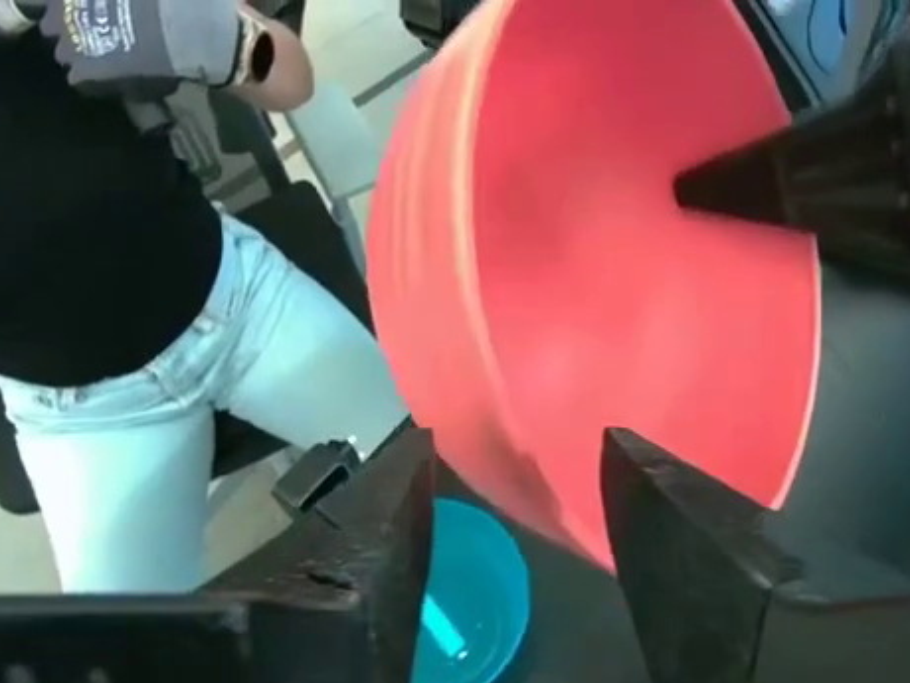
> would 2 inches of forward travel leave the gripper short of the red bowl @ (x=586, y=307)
yes
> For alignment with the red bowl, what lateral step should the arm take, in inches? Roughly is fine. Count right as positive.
+1
